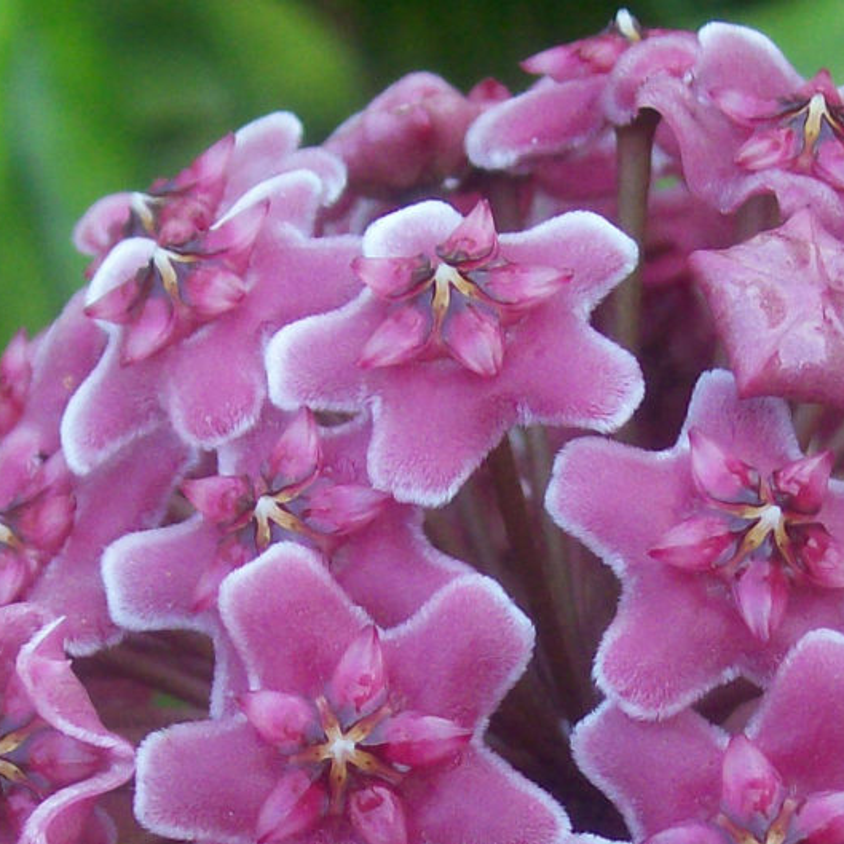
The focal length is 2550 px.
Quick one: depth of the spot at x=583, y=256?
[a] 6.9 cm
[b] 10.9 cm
[b] 10.9 cm
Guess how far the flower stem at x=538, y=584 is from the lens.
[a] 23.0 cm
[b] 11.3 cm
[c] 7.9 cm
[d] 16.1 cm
[b] 11.3 cm
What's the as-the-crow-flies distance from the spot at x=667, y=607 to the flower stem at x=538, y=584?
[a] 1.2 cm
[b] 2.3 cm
[a] 1.2 cm
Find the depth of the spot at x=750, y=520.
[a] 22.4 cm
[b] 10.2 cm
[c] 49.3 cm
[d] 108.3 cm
[b] 10.2 cm
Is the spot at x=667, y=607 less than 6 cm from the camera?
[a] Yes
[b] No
[b] No
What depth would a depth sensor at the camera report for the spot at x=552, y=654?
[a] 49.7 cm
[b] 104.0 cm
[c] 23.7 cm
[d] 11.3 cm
[d] 11.3 cm
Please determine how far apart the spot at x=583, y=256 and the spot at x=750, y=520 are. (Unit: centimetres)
1.5 cm
